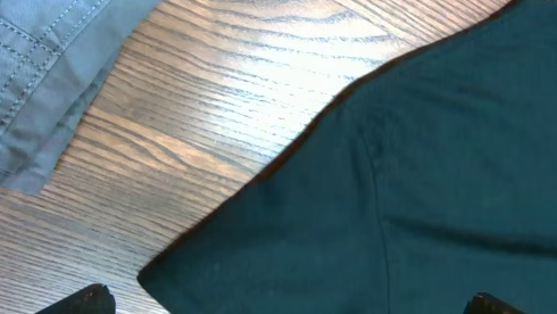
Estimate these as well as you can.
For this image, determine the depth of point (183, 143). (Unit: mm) Roughly 240 millimetres
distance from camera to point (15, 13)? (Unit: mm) Roughly 162 millimetres
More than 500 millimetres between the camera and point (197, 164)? No
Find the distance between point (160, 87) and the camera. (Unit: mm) Roughly 233 millimetres
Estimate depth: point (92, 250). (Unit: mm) Roughly 237 millimetres
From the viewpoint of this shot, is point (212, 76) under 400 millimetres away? Yes
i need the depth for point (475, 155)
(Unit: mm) Roughly 280 millimetres
